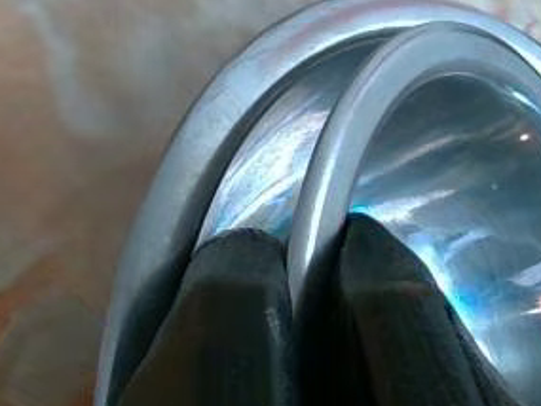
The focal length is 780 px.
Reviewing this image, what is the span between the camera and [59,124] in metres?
0.140

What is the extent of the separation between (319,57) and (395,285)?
0.065 metres

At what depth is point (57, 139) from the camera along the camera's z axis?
0.139 metres

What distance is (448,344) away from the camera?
2.77 inches

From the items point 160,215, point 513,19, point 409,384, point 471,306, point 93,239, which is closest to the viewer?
point 409,384

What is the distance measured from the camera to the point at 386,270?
3.25 inches

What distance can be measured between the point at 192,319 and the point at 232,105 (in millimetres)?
57

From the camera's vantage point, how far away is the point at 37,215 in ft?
0.428

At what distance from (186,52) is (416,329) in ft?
0.359

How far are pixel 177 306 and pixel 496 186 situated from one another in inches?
3.97

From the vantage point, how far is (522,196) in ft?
0.538

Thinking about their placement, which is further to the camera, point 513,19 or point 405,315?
point 513,19

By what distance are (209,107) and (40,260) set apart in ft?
0.127

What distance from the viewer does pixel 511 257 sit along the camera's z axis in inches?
6.66

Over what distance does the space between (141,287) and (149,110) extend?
5.7 cm

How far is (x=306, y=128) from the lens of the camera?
13.1 centimetres

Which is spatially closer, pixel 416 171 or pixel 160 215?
pixel 160 215

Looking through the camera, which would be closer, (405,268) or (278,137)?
(405,268)

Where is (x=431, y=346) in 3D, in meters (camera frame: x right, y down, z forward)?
(0.014, 0.013, 0.069)

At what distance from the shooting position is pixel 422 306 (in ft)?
0.246

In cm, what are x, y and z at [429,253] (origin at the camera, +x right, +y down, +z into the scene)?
(3.3, 1.1, 16.3)

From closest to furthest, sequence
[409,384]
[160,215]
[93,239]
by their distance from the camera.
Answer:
1. [409,384]
2. [160,215]
3. [93,239]

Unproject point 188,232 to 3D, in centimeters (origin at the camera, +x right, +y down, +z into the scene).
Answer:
(-1.2, 0.4, 10.7)
